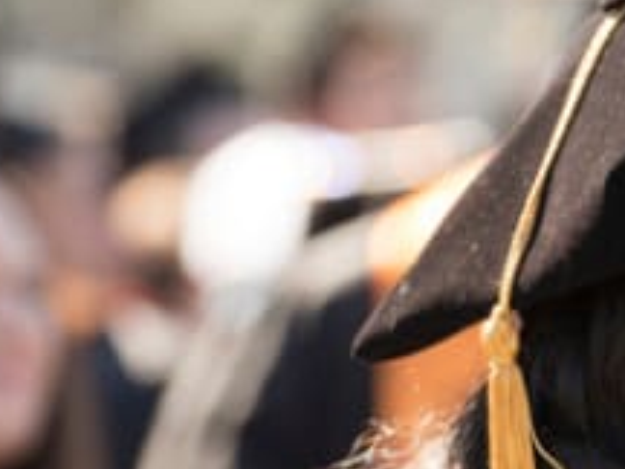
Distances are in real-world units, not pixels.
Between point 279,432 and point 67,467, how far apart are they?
2.71 ft

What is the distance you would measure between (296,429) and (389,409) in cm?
34

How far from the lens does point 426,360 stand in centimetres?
673

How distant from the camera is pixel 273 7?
113 ft

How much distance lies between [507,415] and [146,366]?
251 inches

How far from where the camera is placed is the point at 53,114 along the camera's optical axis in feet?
46.1

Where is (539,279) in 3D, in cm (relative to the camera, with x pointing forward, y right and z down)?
(377, 18, 4)

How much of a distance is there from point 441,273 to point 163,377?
6.02 m

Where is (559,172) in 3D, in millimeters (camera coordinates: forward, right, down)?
(3816, 201, -51)

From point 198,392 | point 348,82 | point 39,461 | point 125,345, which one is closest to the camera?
point 39,461

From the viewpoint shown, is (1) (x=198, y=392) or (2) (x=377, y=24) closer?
(1) (x=198, y=392)

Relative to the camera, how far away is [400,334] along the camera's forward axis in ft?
12.9

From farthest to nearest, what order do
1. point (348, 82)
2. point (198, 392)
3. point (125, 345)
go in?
point (348, 82) → point (125, 345) → point (198, 392)

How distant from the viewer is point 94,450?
671 centimetres

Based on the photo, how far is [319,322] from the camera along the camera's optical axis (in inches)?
292

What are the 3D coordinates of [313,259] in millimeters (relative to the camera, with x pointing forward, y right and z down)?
(7757, 2, 40)

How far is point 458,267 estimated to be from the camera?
389 centimetres

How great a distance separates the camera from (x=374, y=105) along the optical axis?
44.5 ft

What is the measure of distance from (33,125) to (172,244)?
45 centimetres

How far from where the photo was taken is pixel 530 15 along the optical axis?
23443mm

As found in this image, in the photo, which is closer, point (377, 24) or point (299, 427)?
point (299, 427)

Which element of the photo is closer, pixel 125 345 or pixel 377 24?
pixel 125 345

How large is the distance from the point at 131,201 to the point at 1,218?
19.1ft
